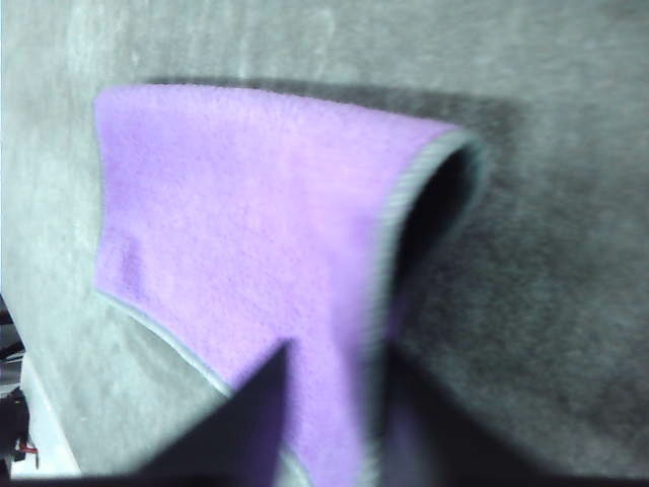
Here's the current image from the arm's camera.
> how far away is point (356, 165) from the camera in this shot
Report lengths in centimetres. Just the number.
11.2
> Say how far point (289, 291) is from point (601, 282). Report lengths in centimetres. Just the number.
9.3
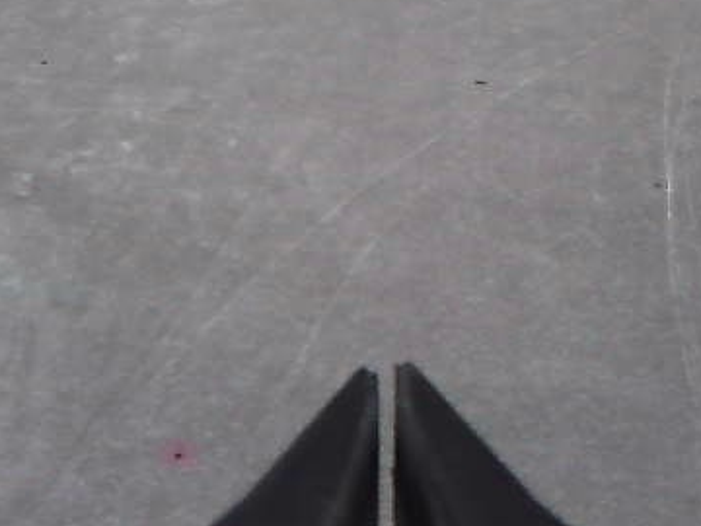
> how far away is point (51, 213) from the camera in this shot
Report lengths in centimetres. Just the number.
35.1
> Say how far point (530, 102) is from point (499, 63). Report lengths in centimetres. Just the number.
4.4
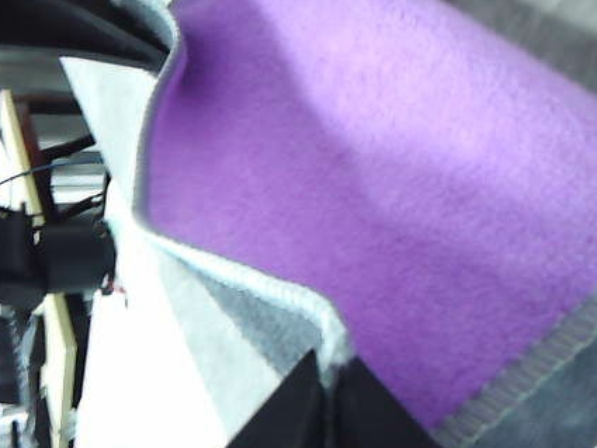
> how far away is point (340, 176) from the camera in this shot
Report lengths in centimetres. Just the number.
18.5
> Say how far point (340, 176) is from point (238, 69). Report lengths in centimetres. Just the number.
6.9
